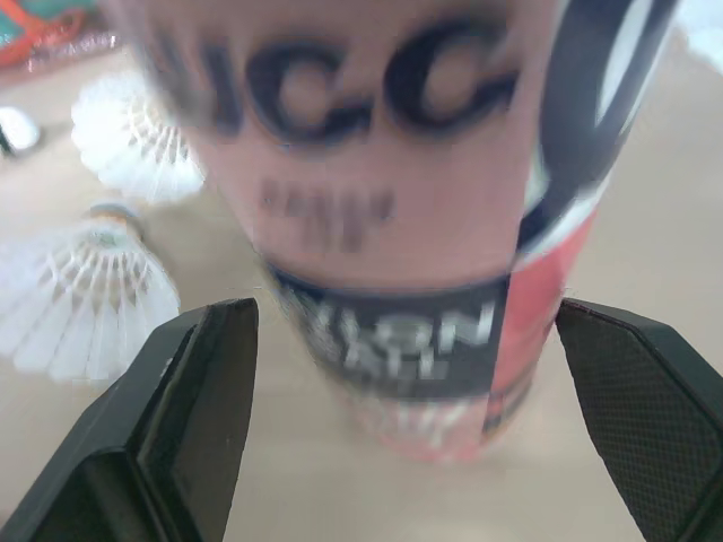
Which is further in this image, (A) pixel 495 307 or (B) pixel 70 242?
(B) pixel 70 242

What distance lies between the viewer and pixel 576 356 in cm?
8.8

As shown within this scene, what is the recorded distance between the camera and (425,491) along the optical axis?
109 mm

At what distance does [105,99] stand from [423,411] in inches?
8.83

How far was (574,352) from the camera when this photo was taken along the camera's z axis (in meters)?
0.089

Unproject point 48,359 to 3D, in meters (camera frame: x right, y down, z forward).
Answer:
(-0.116, 0.032, 0.163)

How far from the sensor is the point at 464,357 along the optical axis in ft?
0.247

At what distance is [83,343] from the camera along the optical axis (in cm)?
16.3

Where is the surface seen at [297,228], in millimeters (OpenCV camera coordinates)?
(-9, -6, 61)

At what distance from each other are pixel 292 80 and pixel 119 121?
0.213 m

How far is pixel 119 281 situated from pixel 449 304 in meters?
0.149

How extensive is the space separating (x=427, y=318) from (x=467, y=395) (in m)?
0.027

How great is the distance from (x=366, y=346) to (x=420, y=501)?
2.25 inches

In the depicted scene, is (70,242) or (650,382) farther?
(70,242)

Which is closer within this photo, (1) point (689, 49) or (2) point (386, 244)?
(2) point (386, 244)

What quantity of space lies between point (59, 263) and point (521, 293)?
0.201 m

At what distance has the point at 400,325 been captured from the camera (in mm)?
68

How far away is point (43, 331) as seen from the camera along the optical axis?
172mm

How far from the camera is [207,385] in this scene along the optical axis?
66 mm

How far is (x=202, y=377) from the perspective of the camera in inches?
2.58

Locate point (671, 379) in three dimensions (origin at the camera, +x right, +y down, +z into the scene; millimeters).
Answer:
(46, 16, 64)
